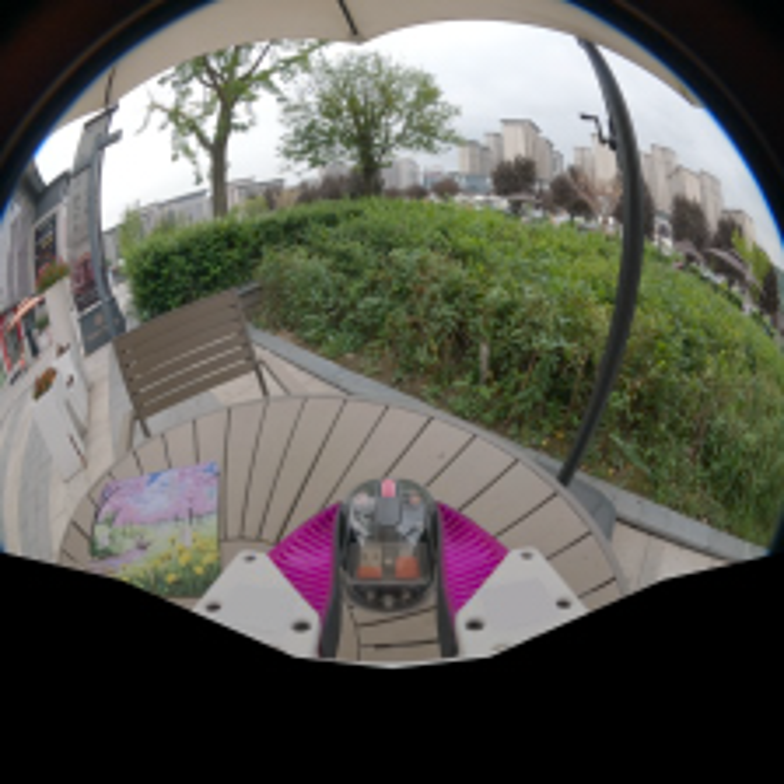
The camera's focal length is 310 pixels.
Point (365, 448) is 0.000 metres above the work surface.
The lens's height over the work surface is 0.308 metres.
